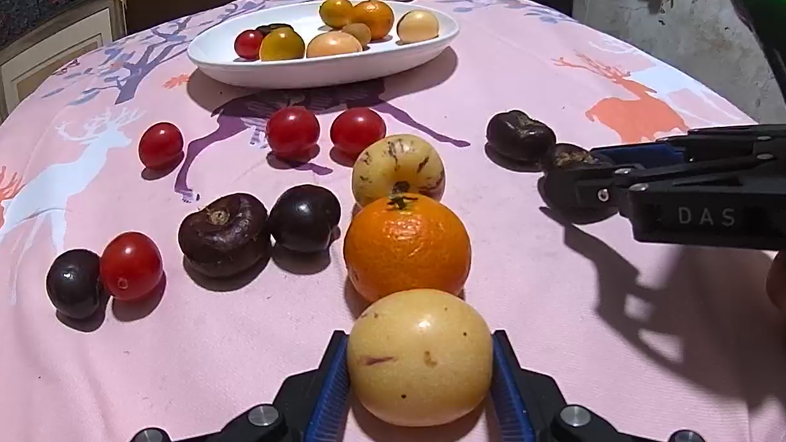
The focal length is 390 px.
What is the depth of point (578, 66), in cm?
35.9
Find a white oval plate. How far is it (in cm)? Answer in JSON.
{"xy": [212, 48], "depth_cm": 30.9}
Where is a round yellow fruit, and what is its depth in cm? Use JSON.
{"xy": [283, 45], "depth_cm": 27.0}
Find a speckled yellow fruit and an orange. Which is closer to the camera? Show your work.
Speckled yellow fruit: pixel (418, 356), depth ≈ 9.8 cm
Orange: pixel (407, 241), depth ≈ 12.5 cm
Comparison: 9.8 < 12.5
Closer to the camera: speckled yellow fruit
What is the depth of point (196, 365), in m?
0.123
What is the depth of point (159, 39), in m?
0.446
